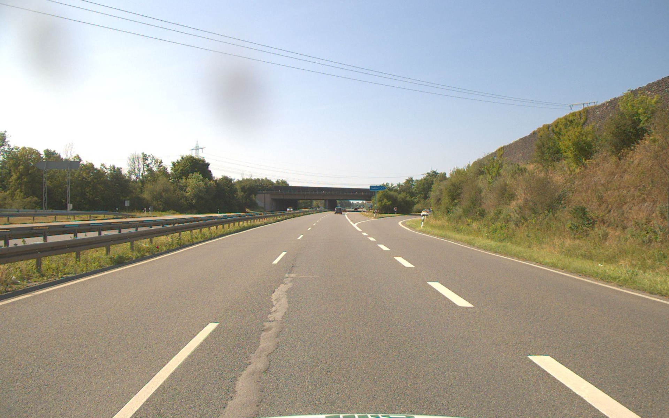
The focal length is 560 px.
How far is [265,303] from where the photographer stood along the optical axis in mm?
9136

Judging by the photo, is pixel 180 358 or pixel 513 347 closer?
pixel 180 358

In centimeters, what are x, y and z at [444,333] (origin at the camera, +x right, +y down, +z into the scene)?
(133, 154, 713)

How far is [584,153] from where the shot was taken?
29.0 m

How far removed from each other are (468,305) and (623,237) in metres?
13.0

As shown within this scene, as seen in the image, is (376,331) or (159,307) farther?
(159,307)

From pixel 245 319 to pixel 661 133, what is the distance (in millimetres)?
19826

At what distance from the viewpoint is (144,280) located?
1165 cm

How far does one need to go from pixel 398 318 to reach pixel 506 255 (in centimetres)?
1378

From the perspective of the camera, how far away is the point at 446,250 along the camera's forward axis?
22.4 meters

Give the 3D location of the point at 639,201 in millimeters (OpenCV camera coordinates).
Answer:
(11034, -161, 20737)

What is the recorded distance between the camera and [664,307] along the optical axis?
9581 millimetres

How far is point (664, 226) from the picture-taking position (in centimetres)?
1798

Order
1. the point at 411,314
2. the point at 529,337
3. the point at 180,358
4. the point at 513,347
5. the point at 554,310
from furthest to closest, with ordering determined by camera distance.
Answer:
1. the point at 554,310
2. the point at 411,314
3. the point at 529,337
4. the point at 513,347
5. the point at 180,358

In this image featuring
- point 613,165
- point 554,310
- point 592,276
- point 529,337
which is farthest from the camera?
point 613,165

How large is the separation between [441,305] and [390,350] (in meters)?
3.17

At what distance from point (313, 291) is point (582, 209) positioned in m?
16.5

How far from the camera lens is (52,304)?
8671 mm

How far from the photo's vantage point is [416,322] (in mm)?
7788

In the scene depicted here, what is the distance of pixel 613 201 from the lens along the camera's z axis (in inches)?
885

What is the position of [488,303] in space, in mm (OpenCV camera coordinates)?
(2474, 1558, 9394)

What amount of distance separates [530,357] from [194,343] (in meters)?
3.63

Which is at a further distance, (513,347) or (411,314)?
(411,314)
